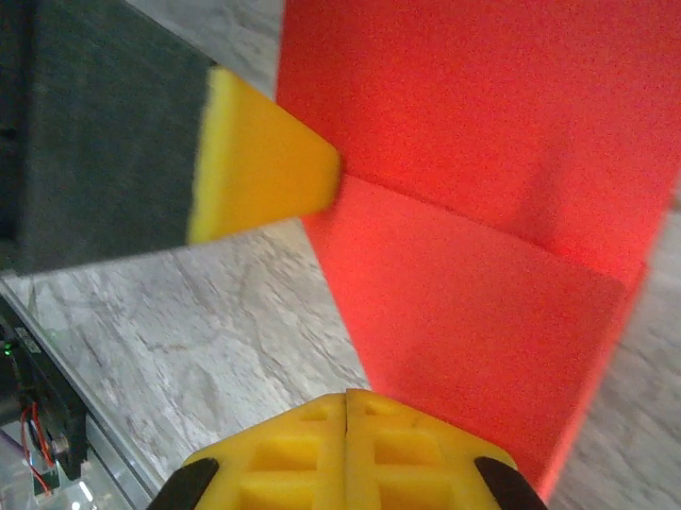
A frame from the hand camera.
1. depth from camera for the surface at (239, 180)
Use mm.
84 mm
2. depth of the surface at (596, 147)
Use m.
0.072 m
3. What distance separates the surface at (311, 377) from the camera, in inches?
5.1 in
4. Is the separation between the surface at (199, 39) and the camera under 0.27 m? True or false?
true
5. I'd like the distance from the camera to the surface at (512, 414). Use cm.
8.9 cm
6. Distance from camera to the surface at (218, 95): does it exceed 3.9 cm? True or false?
true
